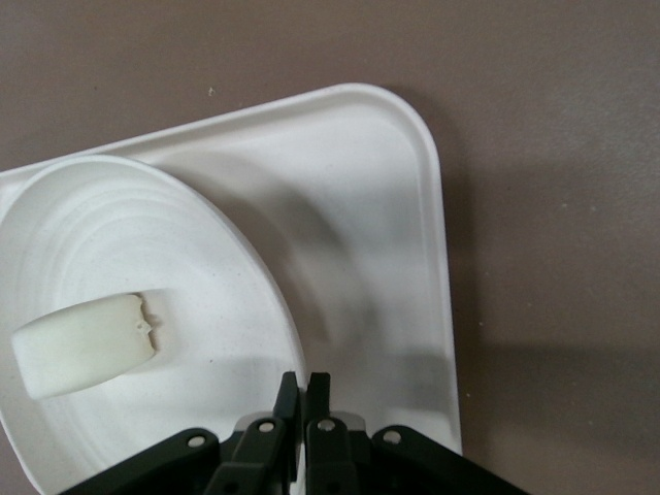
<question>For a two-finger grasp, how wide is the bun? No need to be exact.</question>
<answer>4 centimeters</answer>
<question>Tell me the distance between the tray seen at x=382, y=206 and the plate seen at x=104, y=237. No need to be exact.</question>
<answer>13 centimeters</answer>
